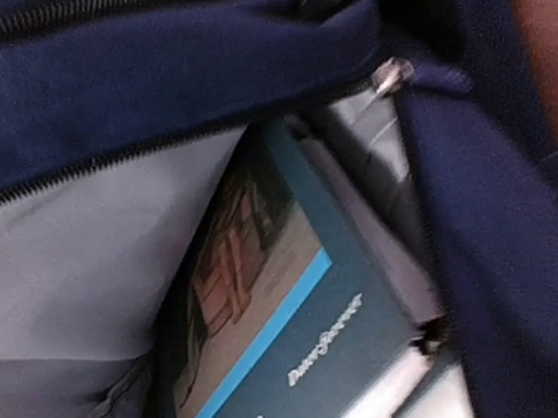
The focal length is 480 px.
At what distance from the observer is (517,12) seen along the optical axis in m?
0.246

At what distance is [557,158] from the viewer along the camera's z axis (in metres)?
0.202

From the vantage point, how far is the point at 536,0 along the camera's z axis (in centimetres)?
23.6

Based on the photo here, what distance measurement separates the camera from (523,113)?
225mm

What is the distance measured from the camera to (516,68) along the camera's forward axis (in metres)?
0.232

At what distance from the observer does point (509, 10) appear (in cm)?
24.3

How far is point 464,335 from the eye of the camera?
129mm

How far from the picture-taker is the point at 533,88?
0.742ft
